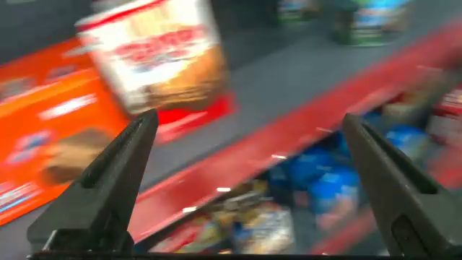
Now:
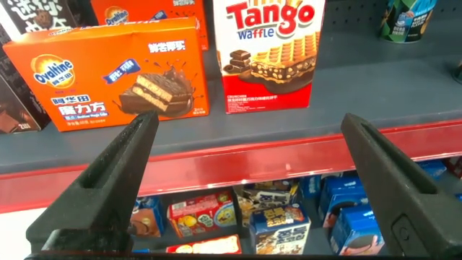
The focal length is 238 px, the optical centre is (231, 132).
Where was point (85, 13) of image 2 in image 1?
out of view
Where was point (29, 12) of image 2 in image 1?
out of view
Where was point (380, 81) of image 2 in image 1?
[291, 63]
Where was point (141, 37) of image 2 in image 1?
[37, 106]
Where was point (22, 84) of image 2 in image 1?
out of view
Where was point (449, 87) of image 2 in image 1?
[345, 50]
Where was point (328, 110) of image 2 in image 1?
[253, 106]
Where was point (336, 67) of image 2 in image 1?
[251, 63]
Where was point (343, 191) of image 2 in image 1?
[305, 167]
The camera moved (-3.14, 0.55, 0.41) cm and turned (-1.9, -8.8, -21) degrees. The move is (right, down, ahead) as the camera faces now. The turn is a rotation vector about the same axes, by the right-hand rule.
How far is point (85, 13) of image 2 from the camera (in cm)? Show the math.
In image 1: out of view, so can't triangulate
Depth by eye ≈ 40.2 cm
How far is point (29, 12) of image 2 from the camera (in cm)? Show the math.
In image 1: out of view, so can't triangulate
Depth by eye ≈ 36.2 cm
